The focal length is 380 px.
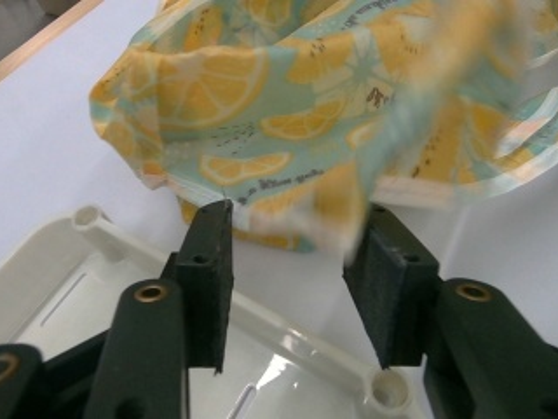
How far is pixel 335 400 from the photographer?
162 millimetres

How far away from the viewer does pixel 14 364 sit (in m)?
0.053

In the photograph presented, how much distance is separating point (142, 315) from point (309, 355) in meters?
0.107

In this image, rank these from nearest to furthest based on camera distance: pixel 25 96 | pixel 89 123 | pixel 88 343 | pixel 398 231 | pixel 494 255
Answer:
pixel 88 343 < pixel 398 231 < pixel 494 255 < pixel 89 123 < pixel 25 96

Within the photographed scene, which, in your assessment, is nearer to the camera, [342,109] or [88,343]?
[88,343]

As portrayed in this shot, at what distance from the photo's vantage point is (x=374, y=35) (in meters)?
0.157

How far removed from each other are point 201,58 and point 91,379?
12.5cm

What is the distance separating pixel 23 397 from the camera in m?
0.048

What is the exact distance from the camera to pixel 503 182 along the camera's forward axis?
16.2 centimetres

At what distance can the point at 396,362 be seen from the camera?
8.2cm

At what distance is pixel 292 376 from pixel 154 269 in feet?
0.284

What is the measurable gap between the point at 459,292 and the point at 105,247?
185mm

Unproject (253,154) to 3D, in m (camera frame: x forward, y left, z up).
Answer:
(0.170, 0.012, 0.025)

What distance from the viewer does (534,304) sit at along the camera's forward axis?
0.578ft

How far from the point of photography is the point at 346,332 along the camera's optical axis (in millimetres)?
180

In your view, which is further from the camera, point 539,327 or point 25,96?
point 25,96

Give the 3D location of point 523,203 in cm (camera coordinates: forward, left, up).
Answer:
(20.3, -12.5, 0.3)

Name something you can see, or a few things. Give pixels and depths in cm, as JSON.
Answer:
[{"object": "cloth", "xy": [231, 89], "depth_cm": 16.0}, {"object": "tray", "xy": [98, 229], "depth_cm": 18.7}]
